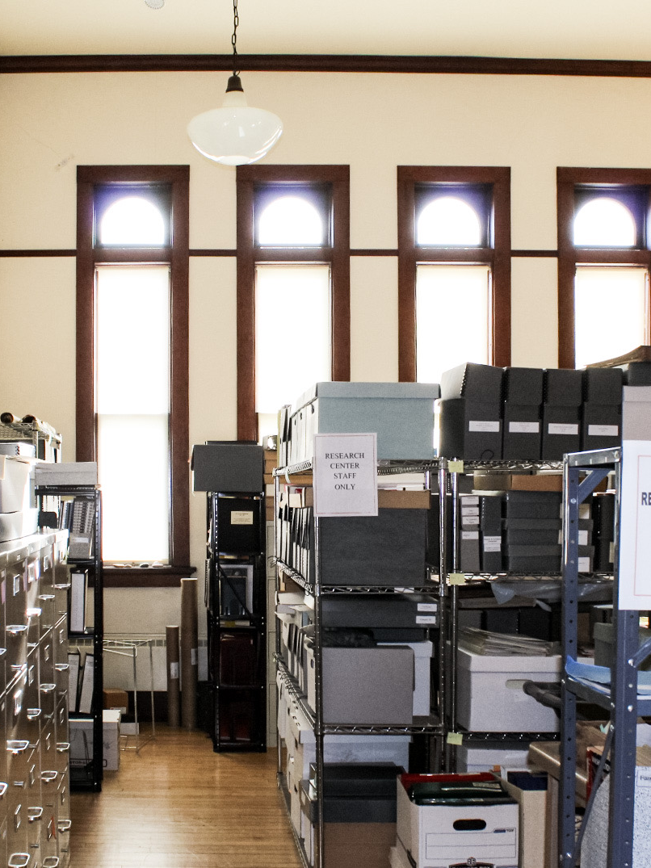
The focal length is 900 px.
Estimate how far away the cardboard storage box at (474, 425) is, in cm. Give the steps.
Edges: (439, 428), (500, 428)
Physical size ~ 23.8 cm
Apparent size = 500 - 439 = 61 px
Depth = focal length * physical size / apparent size = 900 * 23.8 / 61 = 351.1 cm
